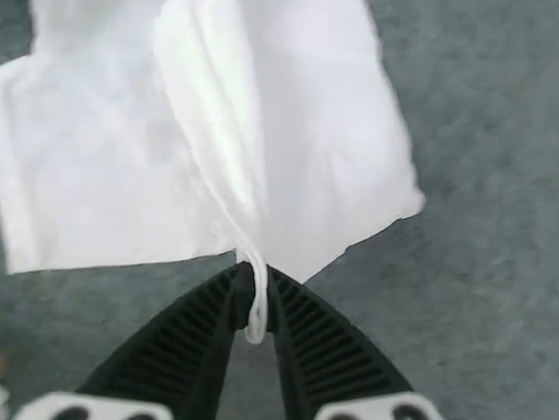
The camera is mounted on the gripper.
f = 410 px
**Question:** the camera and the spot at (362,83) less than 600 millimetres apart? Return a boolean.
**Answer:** true

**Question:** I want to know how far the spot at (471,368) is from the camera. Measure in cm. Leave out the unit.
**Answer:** 34.7

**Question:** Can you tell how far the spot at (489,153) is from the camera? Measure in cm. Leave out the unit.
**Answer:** 29.7

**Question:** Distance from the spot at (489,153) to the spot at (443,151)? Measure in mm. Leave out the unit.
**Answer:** 38

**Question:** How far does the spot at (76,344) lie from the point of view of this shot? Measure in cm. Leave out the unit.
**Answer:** 26.1

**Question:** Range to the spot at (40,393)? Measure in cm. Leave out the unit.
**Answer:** 26.2

